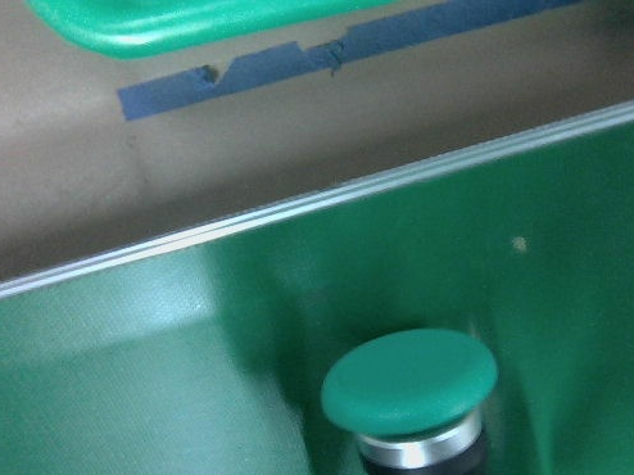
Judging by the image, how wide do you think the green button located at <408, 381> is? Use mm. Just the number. 27
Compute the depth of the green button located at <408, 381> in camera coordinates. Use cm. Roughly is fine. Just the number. 15
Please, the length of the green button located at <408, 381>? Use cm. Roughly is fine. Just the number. 4
